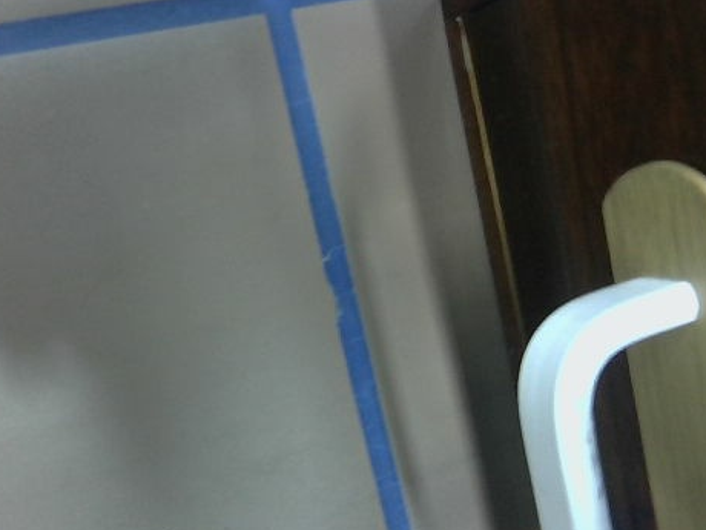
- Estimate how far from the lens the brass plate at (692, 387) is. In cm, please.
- About 16.5cm.
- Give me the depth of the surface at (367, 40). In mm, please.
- I'd estimate 279mm.
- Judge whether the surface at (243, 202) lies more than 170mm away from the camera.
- Yes
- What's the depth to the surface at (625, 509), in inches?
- 7.5in, roughly.
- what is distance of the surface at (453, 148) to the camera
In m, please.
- It's about 0.296m away.
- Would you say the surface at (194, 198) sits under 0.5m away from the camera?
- Yes
